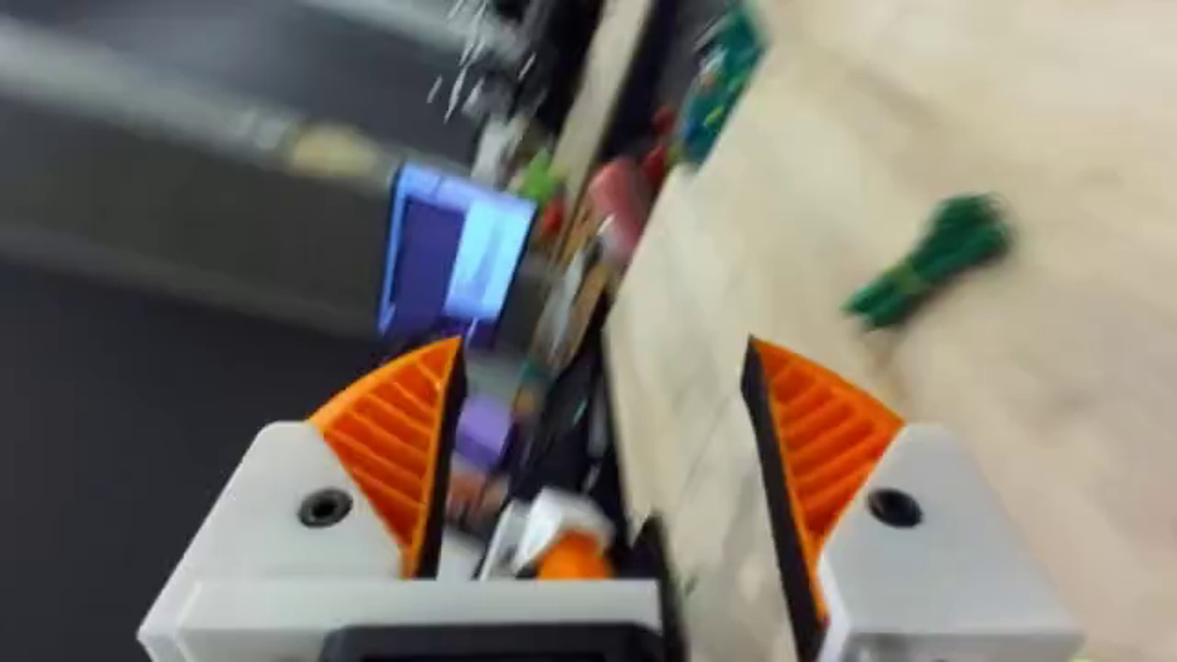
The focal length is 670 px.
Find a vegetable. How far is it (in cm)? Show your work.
Position in the image: (929, 260)
Opposite edges: (848, 312), (999, 211)
Span in the image = √((999 − 848)² + (312 − 211)²) = 182 px
True span ≈ 9.9 cm
Depth = focal length × true span / span in the image = 670 × 9.9 / 182 = 36.4 cm
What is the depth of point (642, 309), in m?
0.888
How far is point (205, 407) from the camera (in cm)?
209.1
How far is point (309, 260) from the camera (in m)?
2.439
